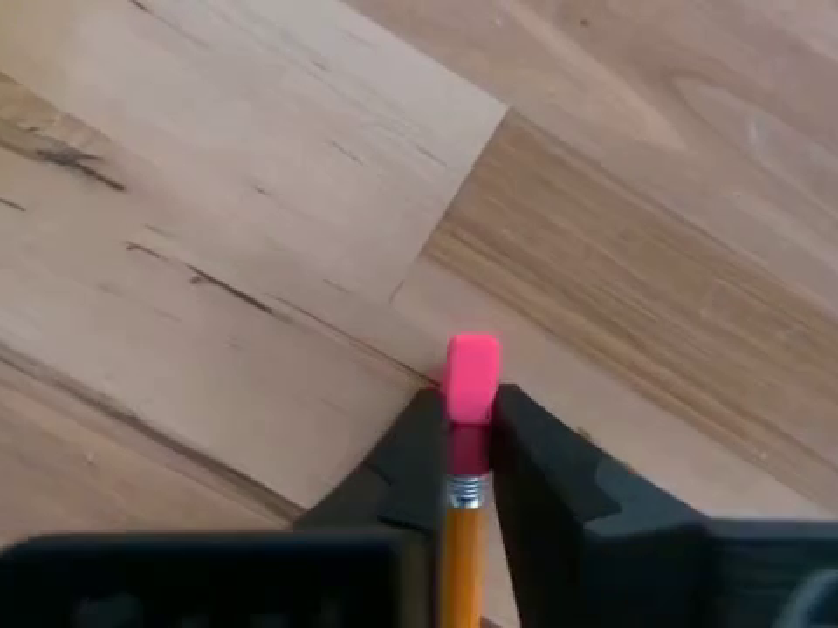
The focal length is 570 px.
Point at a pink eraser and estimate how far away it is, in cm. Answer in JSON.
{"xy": [472, 368], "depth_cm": 9.7}
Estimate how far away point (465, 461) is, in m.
0.097
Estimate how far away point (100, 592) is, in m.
0.035
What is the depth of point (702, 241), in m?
0.100
